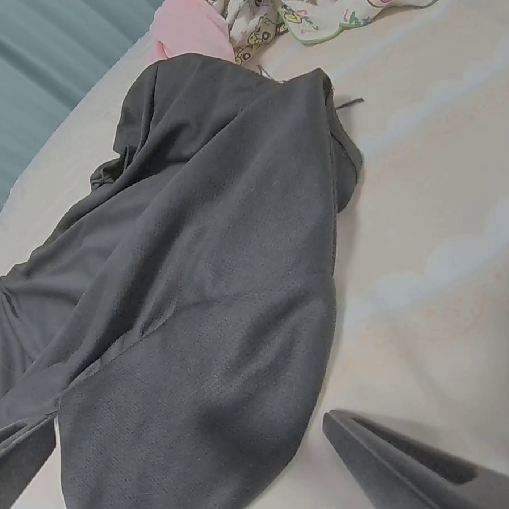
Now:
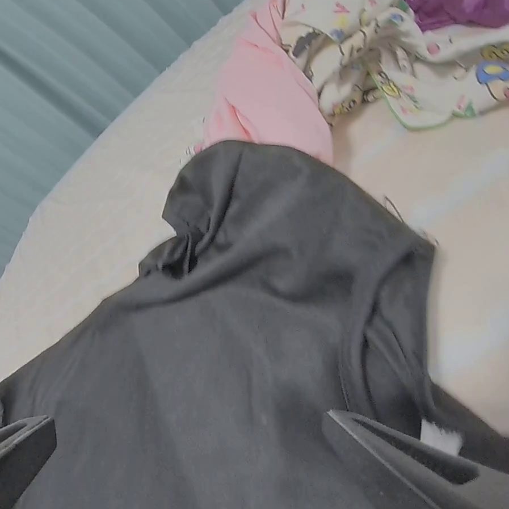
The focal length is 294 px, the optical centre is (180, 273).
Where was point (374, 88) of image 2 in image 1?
[282, 20]
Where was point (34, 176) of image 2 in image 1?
[15, 151]
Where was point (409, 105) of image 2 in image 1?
[308, 27]
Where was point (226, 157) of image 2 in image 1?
[149, 75]
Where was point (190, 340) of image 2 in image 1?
[121, 222]
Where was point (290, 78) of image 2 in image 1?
[205, 16]
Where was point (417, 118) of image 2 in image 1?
[312, 35]
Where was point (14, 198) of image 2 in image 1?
out of view
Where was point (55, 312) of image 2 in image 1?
[26, 251]
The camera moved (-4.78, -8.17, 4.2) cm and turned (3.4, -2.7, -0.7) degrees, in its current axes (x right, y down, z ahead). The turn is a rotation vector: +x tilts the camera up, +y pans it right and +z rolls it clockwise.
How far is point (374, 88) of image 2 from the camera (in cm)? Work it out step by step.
Same point in image 1: (282, 20)
Lens distortion: too large to triangulate
Depth ≈ 20.1 cm
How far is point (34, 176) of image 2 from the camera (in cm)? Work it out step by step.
Same point in image 1: (15, 151)
Lens distortion: too large to triangulate
Depth ≈ 171.3 cm
